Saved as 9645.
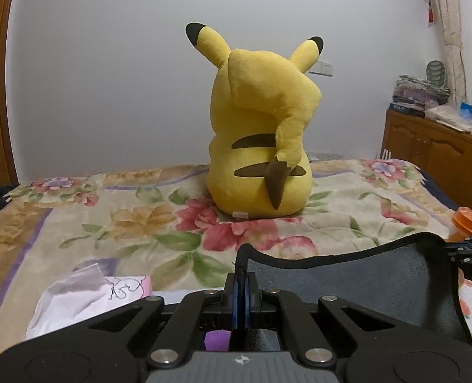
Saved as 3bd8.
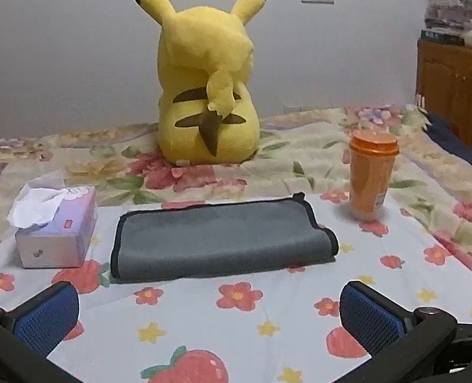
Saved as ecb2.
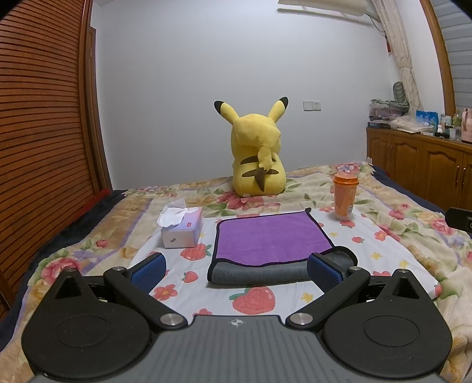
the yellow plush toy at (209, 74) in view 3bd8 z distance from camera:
843 millimetres.
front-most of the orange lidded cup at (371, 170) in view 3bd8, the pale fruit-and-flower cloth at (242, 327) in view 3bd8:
The pale fruit-and-flower cloth.
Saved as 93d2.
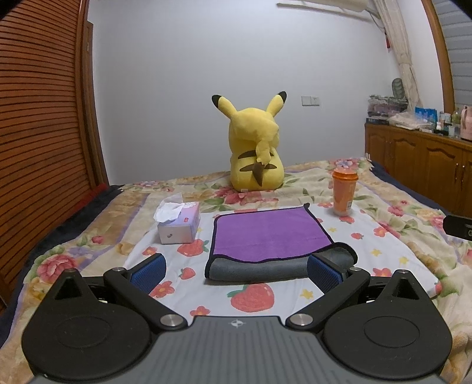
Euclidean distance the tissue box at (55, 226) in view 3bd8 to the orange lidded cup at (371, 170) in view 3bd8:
469 millimetres.
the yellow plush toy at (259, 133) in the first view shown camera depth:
512 millimetres.
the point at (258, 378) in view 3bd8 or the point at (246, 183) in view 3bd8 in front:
The point at (258, 378) in view 3bd8.
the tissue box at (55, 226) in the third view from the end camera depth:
506 millimetres.
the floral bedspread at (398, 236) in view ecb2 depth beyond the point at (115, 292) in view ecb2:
428 millimetres.
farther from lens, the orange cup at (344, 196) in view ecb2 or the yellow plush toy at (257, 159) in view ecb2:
The yellow plush toy.
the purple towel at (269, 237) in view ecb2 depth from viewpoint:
576 millimetres.
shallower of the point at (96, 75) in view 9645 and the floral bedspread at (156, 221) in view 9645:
The floral bedspread at (156, 221) in view 9645.
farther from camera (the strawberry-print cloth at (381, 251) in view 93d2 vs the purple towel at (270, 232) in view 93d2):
The purple towel.
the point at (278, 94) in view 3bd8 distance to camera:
1950 millimetres.
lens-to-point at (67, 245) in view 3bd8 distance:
505 millimetres.
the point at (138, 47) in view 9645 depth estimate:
1210 millimetres.
